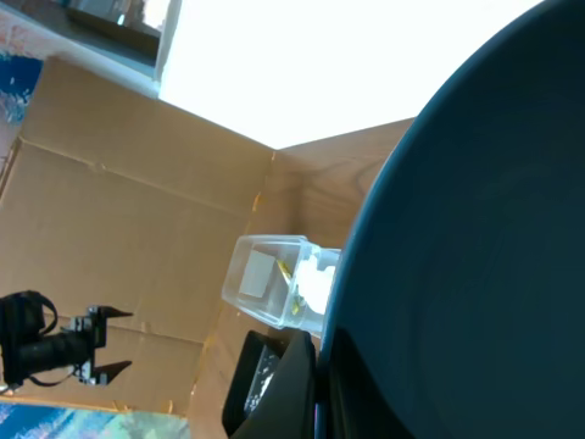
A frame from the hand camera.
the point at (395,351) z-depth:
4.7in.
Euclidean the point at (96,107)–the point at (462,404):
42.7in.
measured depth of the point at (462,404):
5.2in.
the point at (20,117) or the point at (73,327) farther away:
The point at (20,117).
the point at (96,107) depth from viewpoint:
39.6in.
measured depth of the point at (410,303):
4.7in.
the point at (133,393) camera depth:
42.6in.
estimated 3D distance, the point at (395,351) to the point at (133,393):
45.1in.
